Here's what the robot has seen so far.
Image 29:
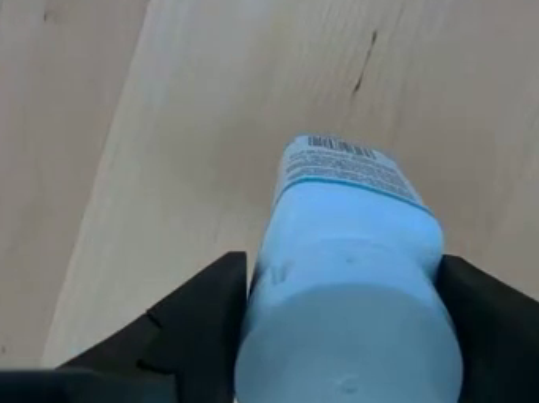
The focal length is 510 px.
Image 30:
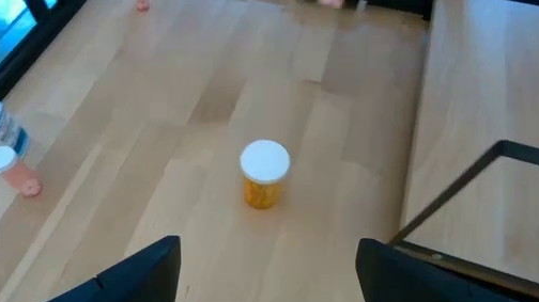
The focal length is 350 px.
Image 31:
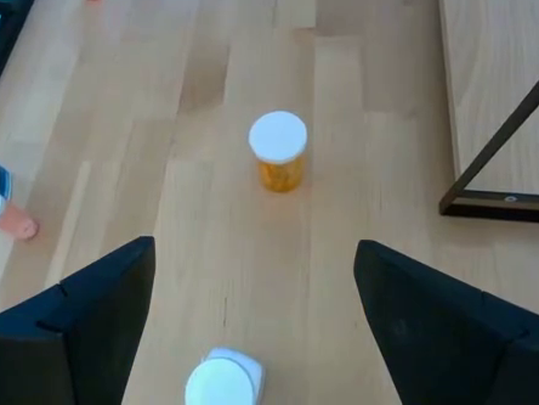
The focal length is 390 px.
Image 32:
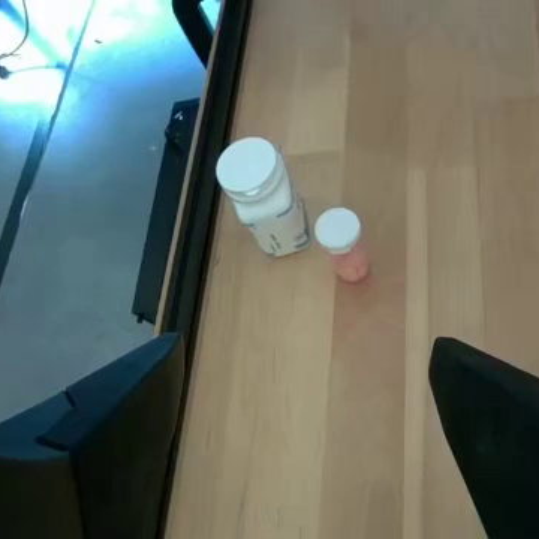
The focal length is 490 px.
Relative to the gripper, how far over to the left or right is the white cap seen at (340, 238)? Laterally, the white cap seen at (340, 238) lies away from the gripper tips by 33mm to the right.
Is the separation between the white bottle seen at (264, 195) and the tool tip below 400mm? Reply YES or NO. YES
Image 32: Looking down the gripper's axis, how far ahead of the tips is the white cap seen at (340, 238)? The remaining forward travel before the fingers are even with the white cap seen at (340, 238) is 172mm.
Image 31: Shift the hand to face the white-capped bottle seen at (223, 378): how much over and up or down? The end effector points straight at the white-capped bottle seen at (223, 378) after shifting 9mm to the left and 123mm down.
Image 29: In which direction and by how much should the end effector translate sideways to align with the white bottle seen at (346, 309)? The off-center distance of the white bottle seen at (346, 309) from the gripper centerline is 2mm to the left.
